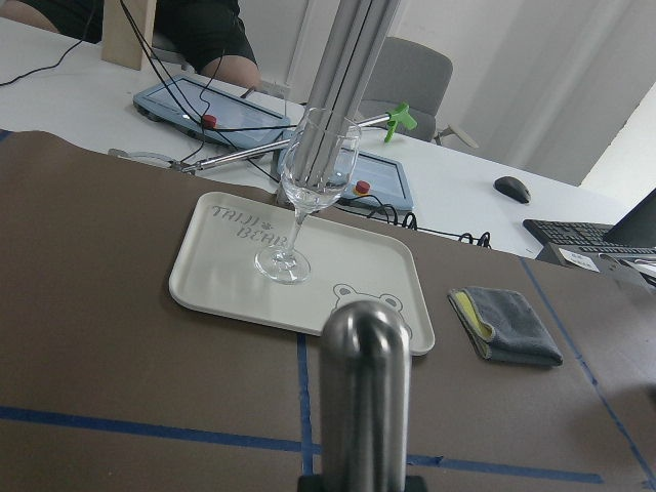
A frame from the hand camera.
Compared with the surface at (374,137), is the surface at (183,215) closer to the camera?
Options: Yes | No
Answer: Yes
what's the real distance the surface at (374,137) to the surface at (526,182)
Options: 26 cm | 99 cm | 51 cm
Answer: 51 cm
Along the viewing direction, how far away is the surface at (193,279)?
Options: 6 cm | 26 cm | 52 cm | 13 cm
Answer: 52 cm
